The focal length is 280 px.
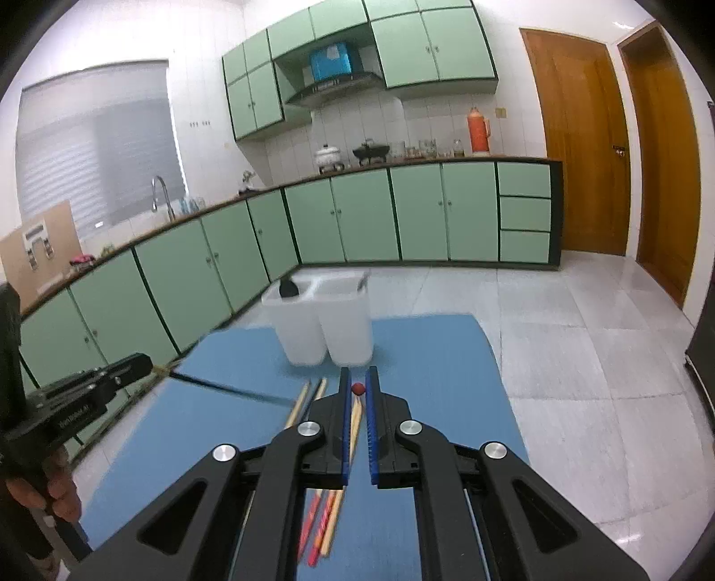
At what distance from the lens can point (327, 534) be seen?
0.620ft

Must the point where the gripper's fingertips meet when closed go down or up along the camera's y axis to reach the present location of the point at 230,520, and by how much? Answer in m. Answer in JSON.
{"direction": "down", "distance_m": 0.019}

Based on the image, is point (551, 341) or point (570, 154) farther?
point (570, 154)

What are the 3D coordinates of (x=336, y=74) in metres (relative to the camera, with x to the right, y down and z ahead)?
(-0.171, -1.865, 1.637)

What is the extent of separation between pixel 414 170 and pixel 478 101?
944 millimetres

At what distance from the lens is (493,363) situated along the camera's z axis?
35.9cm

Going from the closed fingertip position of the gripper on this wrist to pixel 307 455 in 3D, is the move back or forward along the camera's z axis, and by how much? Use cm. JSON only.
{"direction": "back", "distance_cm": 5.8}

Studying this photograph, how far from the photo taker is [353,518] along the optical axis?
0.672 ft

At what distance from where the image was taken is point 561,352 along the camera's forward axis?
0.945 metres

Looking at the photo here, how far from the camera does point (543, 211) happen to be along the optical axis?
4.628ft

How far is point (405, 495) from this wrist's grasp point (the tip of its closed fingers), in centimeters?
18.1

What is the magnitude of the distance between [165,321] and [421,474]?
1655mm

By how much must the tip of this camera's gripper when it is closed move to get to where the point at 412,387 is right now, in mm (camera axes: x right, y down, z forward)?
(72, 74, 222)

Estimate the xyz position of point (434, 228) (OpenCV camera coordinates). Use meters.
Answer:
(0.534, -0.529, 1.810)

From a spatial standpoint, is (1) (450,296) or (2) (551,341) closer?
(2) (551,341)

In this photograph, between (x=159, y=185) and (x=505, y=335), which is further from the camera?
(x=159, y=185)

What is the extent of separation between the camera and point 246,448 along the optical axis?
0.971 feet

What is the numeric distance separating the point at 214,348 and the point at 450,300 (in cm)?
129.7

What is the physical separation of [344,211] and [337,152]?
0.566 m

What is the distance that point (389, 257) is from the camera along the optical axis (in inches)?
81.47

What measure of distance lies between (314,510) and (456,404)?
0.678 ft

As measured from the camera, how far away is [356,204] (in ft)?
6.397

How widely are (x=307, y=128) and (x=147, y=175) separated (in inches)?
61.62

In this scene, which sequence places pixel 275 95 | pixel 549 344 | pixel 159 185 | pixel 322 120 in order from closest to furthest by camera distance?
pixel 549 344
pixel 159 185
pixel 275 95
pixel 322 120

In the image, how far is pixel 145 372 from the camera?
0.544 feet

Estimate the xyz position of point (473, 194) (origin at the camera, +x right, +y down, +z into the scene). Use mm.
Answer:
(756, -715, 1568)

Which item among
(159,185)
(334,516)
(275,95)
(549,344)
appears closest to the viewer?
(334,516)
